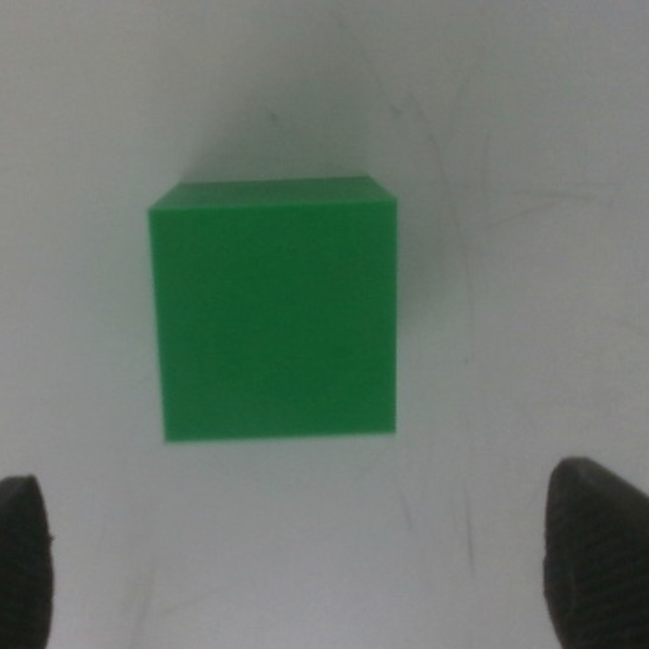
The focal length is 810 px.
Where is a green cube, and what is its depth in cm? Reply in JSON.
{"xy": [274, 249], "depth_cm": 15.7}
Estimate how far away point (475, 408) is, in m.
0.219
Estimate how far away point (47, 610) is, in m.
0.116
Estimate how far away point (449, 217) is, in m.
0.206
